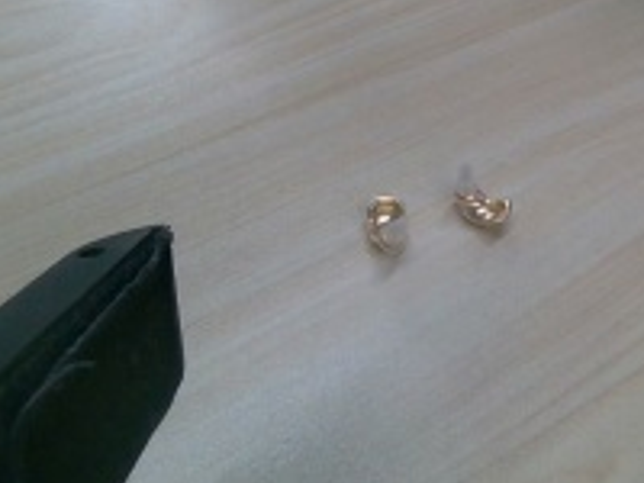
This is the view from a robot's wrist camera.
Estimate how far from the lens point (156, 214) is. Reply in plain English.
Answer: Close to 0.17 metres.
please estimate depth for point (252, 355)
Reply in plain English.
Answer: Its depth is about 0.16 metres.
If I'm looking through this camera, how far away is point (217, 194)? Reply in plain English.
Answer: Approximately 0.18 metres.
